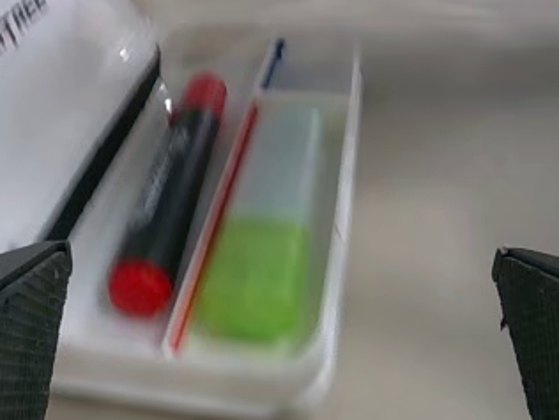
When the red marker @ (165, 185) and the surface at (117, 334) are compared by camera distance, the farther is the red marker @ (165, 185).
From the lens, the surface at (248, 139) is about 24.3 centimetres away.
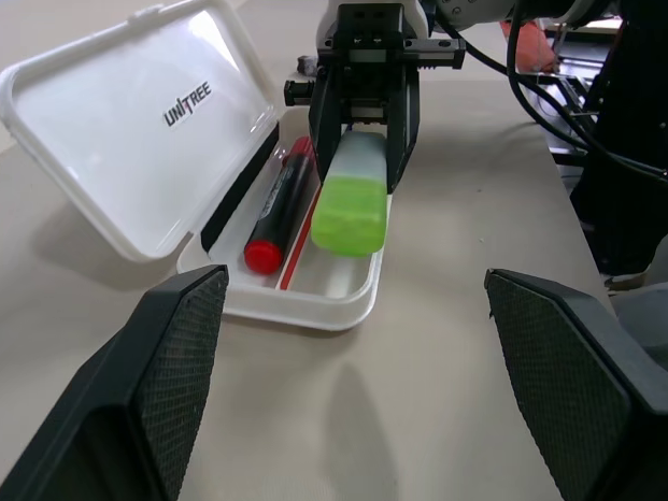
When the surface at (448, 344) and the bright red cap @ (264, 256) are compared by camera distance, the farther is the bright red cap @ (264, 256).
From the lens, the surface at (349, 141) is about 20.8 centimetres away.
